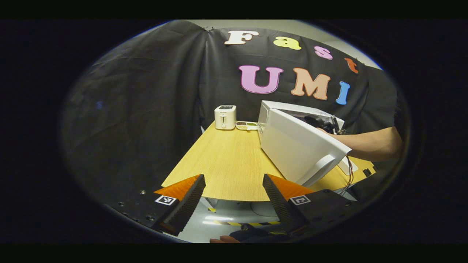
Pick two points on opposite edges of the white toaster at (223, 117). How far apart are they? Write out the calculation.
Real span ≈ 13.3 cm
Edge pixels: (214, 117), (236, 117)
Span in the image = 236 − 214 = 22 px
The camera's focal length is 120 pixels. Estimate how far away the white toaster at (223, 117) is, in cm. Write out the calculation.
Distance from the camera = focal length × real span / span in the image = 120 × 13.3 / 22 = 72.5 cm
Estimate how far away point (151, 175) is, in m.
0.525
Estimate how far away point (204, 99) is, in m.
0.833
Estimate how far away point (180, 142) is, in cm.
77.7
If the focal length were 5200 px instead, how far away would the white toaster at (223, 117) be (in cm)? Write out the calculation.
Distance from the camera = focal length × real span / span in the image = 5200 × 13.3 / 22 = 3143.6 cm
